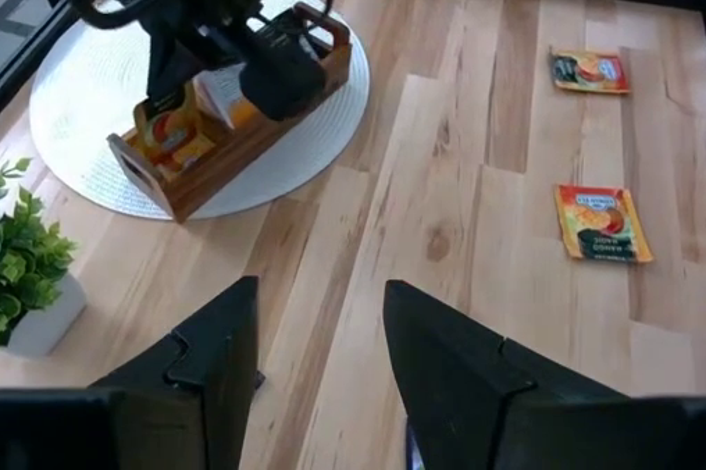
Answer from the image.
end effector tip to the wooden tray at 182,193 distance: 30.1 centimeters
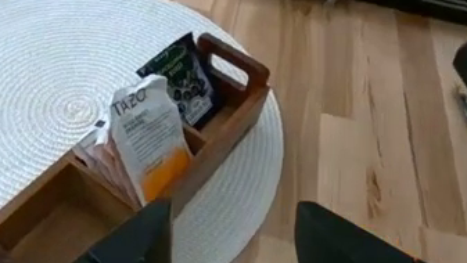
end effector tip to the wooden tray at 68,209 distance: 25.5 centimeters
